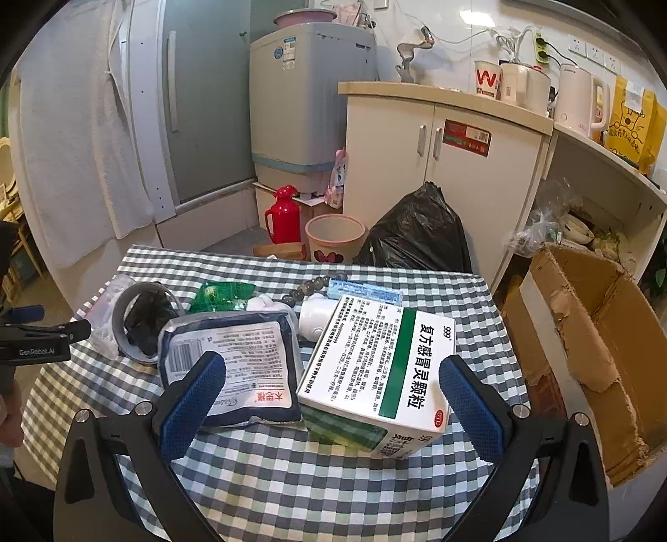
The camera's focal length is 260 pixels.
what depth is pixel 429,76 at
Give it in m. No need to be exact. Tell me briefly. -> 0.84 meters from the camera.
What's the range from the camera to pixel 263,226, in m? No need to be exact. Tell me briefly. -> Roughly 1.43 meters from the viewpoint.
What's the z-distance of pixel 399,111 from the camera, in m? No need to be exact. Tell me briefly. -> Estimated at 0.68 meters.
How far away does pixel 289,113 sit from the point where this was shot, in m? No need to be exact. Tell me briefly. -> Approximately 0.87 meters.
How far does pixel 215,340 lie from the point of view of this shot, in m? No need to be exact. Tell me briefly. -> Pixel 215,340 sits about 0.18 meters away.
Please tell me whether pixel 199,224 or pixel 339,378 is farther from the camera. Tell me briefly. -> Probably pixel 199,224.
